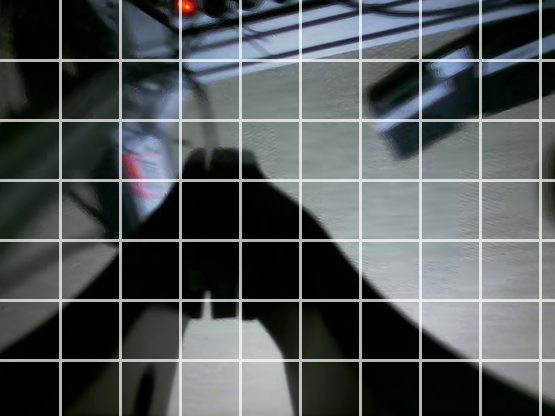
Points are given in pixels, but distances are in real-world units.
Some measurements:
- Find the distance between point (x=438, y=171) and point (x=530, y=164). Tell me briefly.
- It comes to 6 inches.
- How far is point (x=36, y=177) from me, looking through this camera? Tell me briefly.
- 10 inches.
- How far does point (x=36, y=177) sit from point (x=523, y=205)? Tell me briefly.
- About 29 inches, straight-line.
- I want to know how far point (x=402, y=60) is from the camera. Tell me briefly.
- Maybe 22 inches.
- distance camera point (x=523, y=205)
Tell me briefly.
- Estimated at 28 inches.
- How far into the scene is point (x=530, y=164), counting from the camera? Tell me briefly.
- I'd estimate 26 inches.
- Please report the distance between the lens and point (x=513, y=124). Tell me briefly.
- Somewhere near 25 inches.
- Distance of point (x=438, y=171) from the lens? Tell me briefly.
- Roughly 26 inches from the viewpoint.
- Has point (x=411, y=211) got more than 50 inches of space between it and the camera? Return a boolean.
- False
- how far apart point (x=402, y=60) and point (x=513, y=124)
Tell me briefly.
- Just about 8 inches.
